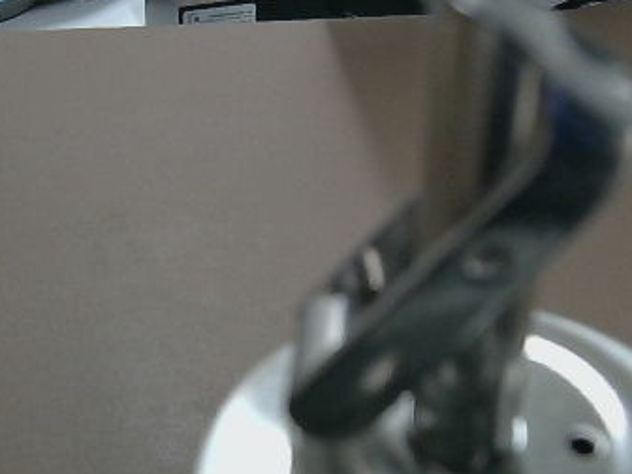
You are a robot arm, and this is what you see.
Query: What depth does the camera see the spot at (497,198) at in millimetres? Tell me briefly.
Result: Close to 147 millimeters.
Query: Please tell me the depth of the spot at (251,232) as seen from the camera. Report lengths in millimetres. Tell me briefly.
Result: About 354 millimeters.
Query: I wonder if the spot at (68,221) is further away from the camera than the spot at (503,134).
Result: Yes
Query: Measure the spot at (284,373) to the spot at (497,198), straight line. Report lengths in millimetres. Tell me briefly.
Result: Roughly 108 millimeters.
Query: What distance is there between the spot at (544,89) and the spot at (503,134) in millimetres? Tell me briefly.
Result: 11 millimeters or so.
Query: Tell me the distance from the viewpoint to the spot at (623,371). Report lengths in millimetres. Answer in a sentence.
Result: I'd say 223 millimeters.
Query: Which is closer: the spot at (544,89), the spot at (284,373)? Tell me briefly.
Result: Closer: the spot at (544,89)
